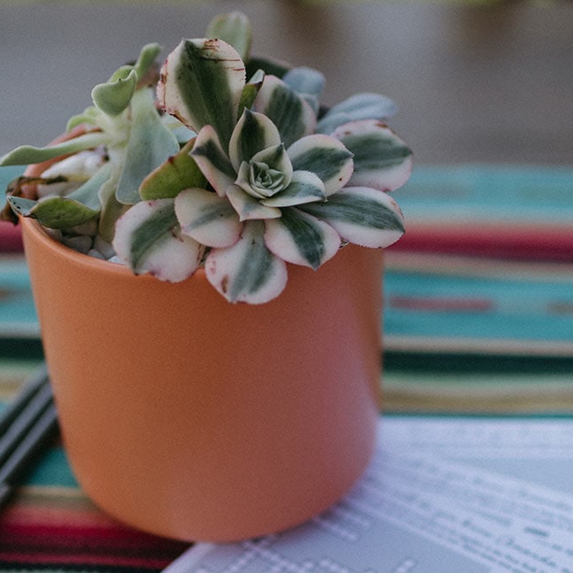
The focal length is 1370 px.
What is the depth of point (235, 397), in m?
0.421
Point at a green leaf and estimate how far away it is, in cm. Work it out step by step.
Position in the image: (143, 147)
Opposite edges: (131, 204), (149, 90)
Apparent size = √((149 − 131)² + (204 − 90)²) = 115 px
True size ≈ 3.4 cm
Distance = focal length × true size ÷ apparent size = 1370 × 3.4 ÷ 115 = 40.5 cm
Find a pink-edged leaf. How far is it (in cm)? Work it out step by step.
Position in the image: (361, 216)
Opposite edges: (300, 205), (403, 226)
Apparent size = √((403 − 300)² + (226 − 205)²) = 105 px
True size ≈ 3.1 cm
Distance = focal length × true size ÷ apparent size = 1370 × 3.1 ÷ 105 = 40.4 cm
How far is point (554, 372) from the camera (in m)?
0.540
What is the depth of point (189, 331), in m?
0.407
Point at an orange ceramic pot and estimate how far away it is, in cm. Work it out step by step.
Position in the image: (210, 390)
Opposite edges: (47, 362), (377, 418)
Apparent size = √((377 − 47)² + (418 − 362)²) = 335 px
True size ≈ 10.5 cm
Distance = focal length × true size ÷ apparent size = 1370 × 10.5 ÷ 335 = 42.9 cm
